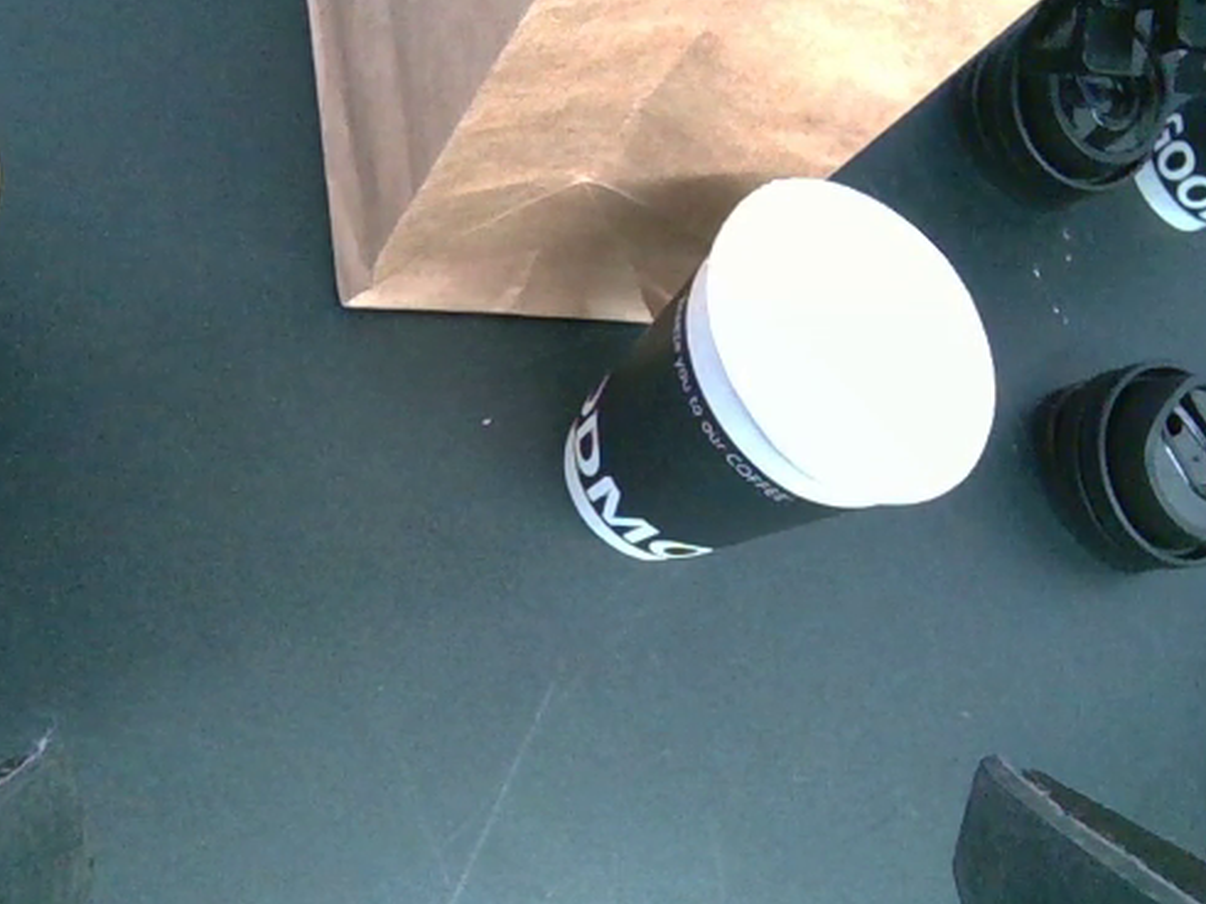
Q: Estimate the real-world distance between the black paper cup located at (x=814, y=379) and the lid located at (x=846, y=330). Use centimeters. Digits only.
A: 1.8
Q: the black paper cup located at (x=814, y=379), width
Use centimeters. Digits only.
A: 7.7
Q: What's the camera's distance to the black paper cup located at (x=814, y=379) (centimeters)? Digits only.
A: 23.0
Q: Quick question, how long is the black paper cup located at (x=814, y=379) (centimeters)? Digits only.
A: 11.3
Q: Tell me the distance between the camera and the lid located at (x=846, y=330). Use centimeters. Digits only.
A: 23.8
